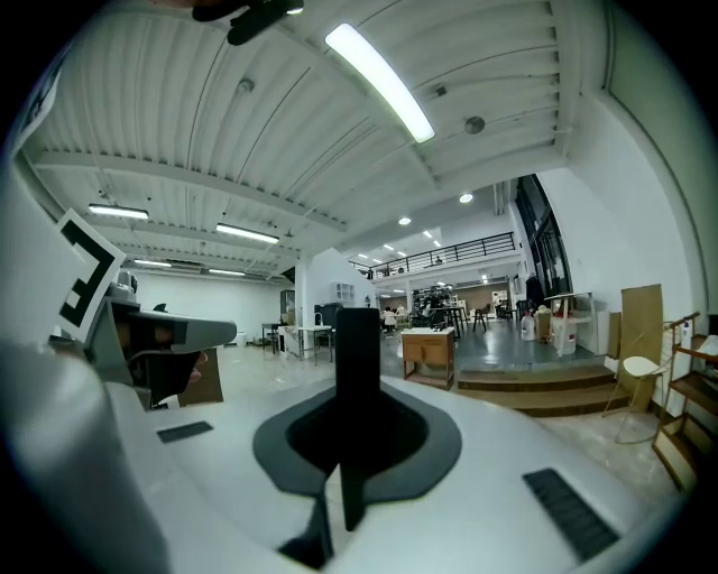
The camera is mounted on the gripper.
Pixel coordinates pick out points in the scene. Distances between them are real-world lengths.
the point at (215, 234) to the point at (266, 231) dist ... 1.23 m
sensor-to-point at (350, 135) distance ... 1.43 m
range to the point at (336, 229) ... 3.15 m
d(the point at (357, 172), the point at (405, 355)) ... 2.49 m
the point at (266, 231) depth value ... 3.27 m
the point at (324, 371) ↔ the point at (336, 229) distance ... 2.69 m
